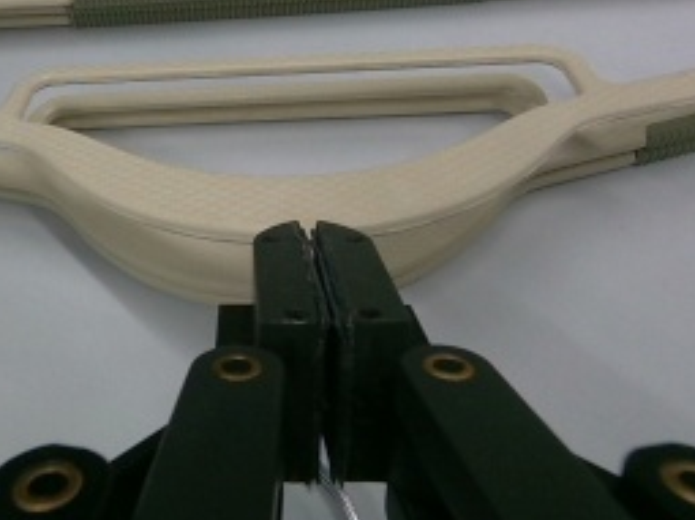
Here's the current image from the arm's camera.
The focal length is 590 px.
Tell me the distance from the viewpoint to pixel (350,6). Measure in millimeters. 209 mm
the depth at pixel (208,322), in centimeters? 14.7 cm
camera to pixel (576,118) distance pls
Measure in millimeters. 146 mm
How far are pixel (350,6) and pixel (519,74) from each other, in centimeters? 6.4 cm
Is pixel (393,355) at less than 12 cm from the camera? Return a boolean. true
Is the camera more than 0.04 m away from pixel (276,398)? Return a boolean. true
